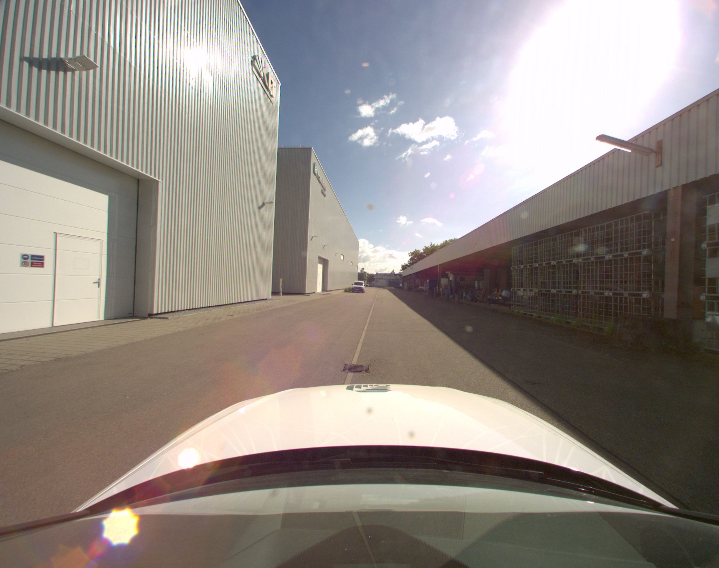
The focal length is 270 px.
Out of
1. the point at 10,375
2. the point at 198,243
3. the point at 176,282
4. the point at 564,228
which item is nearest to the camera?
the point at 10,375

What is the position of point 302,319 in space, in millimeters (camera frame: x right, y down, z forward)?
(-2440, 1422, 10611)

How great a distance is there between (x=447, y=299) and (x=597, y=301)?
1677 centimetres

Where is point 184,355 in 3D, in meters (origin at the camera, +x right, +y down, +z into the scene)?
(-3.44, 1.37, 5.13)

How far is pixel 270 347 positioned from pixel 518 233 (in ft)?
43.7

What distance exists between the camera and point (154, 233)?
8676 mm

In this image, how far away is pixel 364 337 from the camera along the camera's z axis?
8.08 m

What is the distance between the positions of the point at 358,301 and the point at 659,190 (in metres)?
17.3

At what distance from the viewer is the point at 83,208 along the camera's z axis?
7.12m

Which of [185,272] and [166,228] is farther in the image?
[185,272]

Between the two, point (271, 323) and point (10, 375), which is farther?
point (271, 323)

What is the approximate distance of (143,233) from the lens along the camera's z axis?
28.6 feet

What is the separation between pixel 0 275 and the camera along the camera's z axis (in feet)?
18.3

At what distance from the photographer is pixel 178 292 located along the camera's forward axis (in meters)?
9.69

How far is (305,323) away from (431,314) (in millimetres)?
6503

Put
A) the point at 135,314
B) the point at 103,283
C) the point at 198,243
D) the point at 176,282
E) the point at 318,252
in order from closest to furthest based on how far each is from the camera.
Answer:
the point at 103,283 < the point at 135,314 < the point at 176,282 < the point at 198,243 < the point at 318,252

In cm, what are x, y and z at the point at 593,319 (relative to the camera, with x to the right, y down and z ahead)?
(748, 119, 880)

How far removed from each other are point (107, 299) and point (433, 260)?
32.8 meters

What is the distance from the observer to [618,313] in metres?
8.26

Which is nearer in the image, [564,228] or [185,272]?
[185,272]

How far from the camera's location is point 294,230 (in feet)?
87.1

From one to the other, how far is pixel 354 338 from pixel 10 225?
799 cm

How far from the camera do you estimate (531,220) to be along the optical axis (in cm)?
1274
